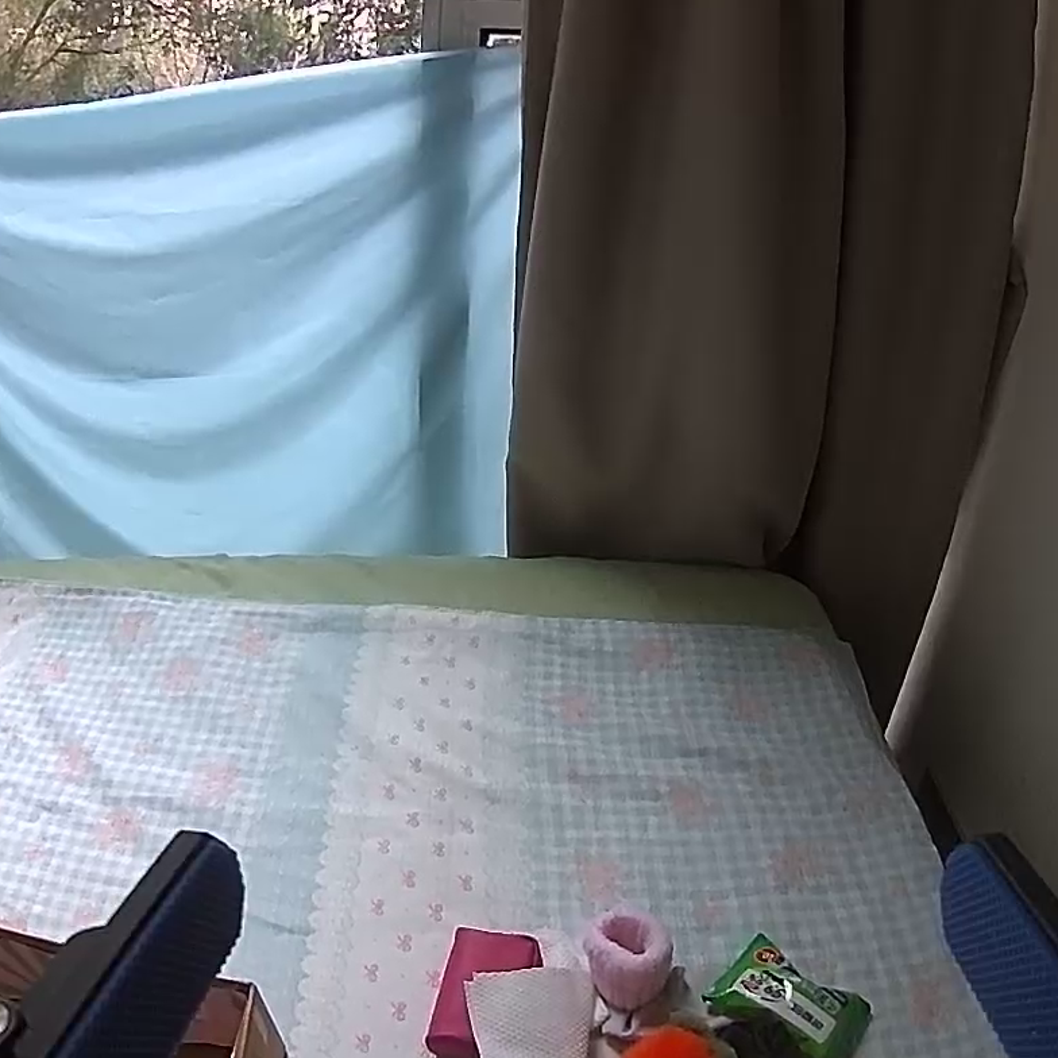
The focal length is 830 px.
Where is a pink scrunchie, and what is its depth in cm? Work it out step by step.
Position in the image: (625, 948)
Opposite edges: (590, 969), (671, 945)
Span in the image = sqrt((671 - 590)^2 + (969 - 945)^2) = 84 px
Real span: about 5.9 cm
Distance = focal length * real span / span in the image = 830 * 5.9 / 84 = 58.3 cm
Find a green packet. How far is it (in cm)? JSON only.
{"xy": [760, 984], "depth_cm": 54.8}
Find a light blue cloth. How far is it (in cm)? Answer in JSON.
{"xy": [205, 320], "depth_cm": 103.3}
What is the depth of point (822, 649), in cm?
91.3
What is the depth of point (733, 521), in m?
1.002
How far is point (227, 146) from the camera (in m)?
0.901
